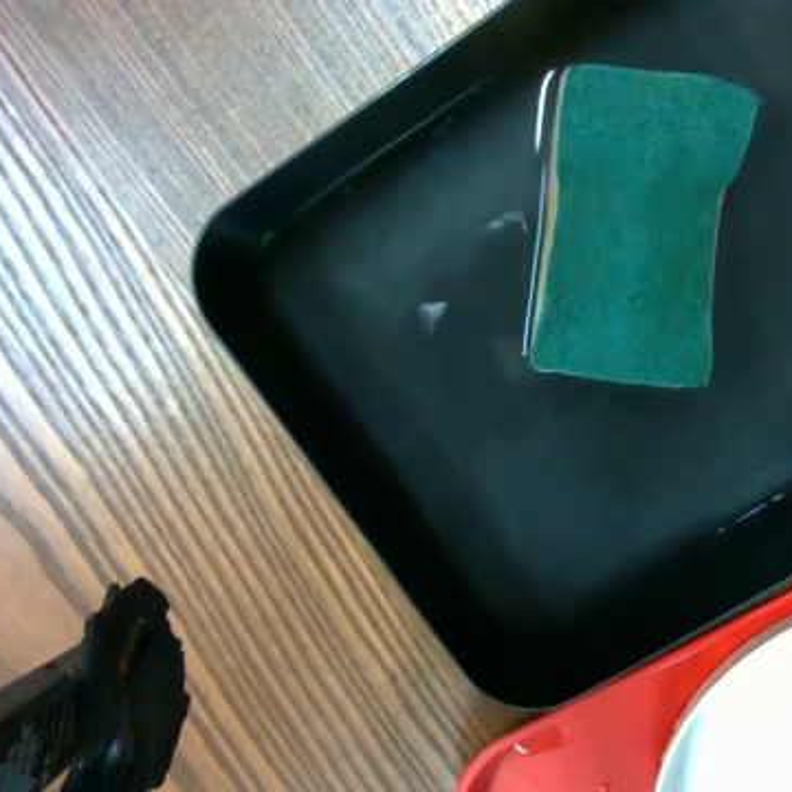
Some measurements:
the sponge seen at [652, 128] width across (mm): 50
the sponge seen at [652, 128] real-world length (mm): 89
